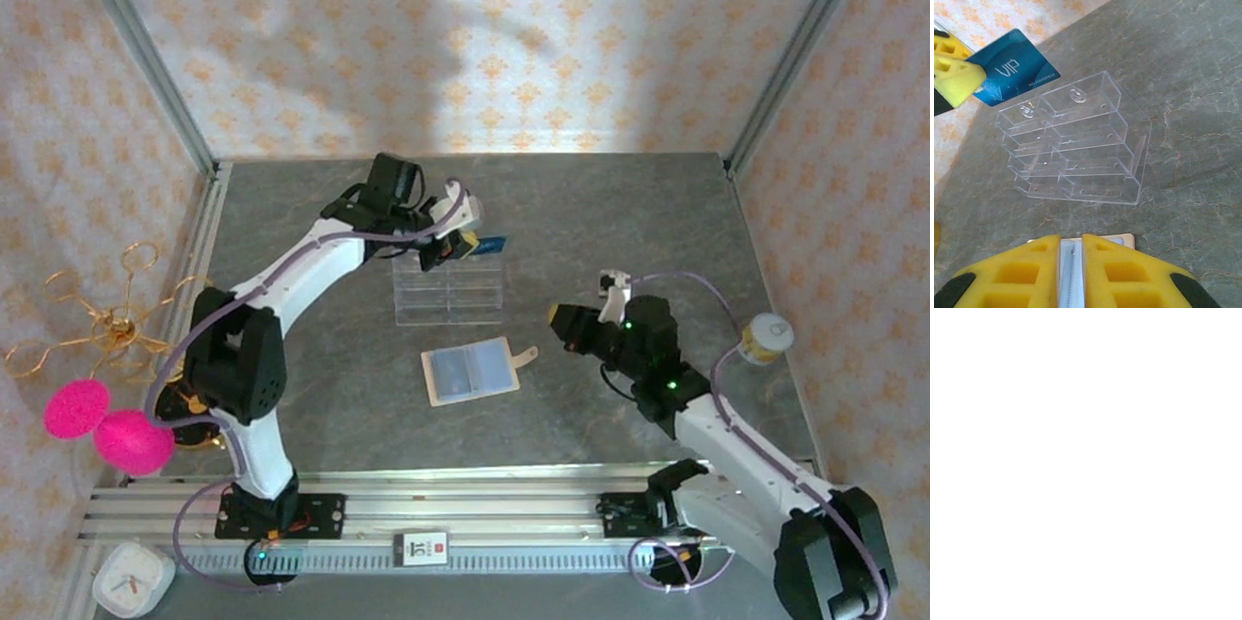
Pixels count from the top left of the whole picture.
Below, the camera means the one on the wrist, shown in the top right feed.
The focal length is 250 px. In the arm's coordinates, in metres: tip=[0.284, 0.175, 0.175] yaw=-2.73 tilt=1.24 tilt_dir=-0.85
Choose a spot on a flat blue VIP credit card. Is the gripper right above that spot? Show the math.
Flat blue VIP credit card: pixel (1014, 67)
Spot straight below the gripper: (1213, 296)
Offset right in the image ~ -0.048 m
Offset up in the image ~ 0.145 m
Image right, in the arm's axes = (cos(yaw), sin(yaw)) = (cos(-2.73), sin(-2.73)) = (-0.916, -0.400)
Image up, in the arm's axes = (-sin(yaw), cos(yaw)) = (0.400, -0.916)
Move = offset right * image right + offset up * image up = -0.048 * (-0.916, -0.400) + 0.145 * (0.400, -0.916) = (0.102, -0.114) m
New position = tip + move = (0.284, 0.175) + (0.102, -0.114) = (0.386, 0.061) m
Distance to move = sqrt(0.102**2 + (-0.114)**2) = 0.153 m
Lined up (within 0.02 m)? 0.153 >= 0.02, so no
